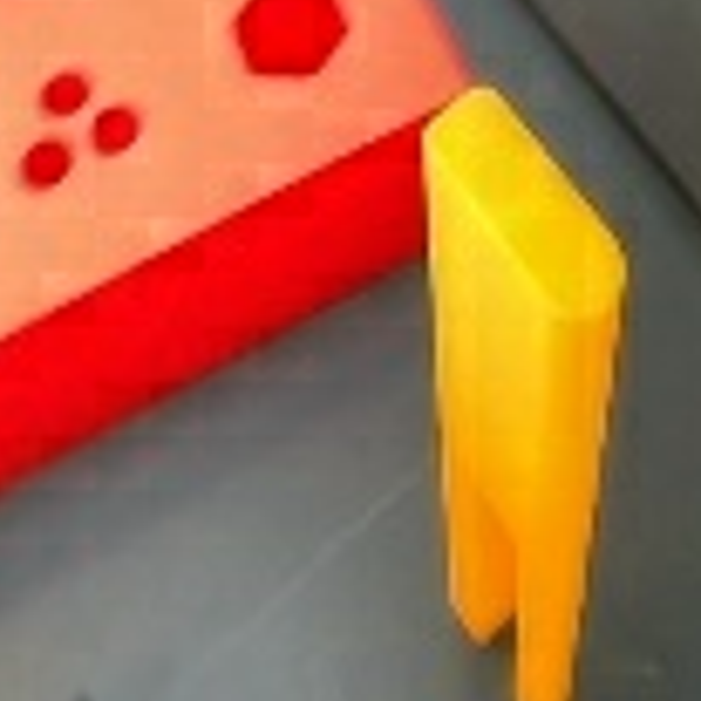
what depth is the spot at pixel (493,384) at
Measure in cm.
about 19.5 centimeters
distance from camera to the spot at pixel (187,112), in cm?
about 31.8 centimeters
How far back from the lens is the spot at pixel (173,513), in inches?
about 12.7 inches
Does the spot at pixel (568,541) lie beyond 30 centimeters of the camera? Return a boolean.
false
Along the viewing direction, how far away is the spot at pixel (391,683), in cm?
about 29.4 centimeters
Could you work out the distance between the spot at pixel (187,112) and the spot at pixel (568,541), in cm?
about 16.2 centimeters
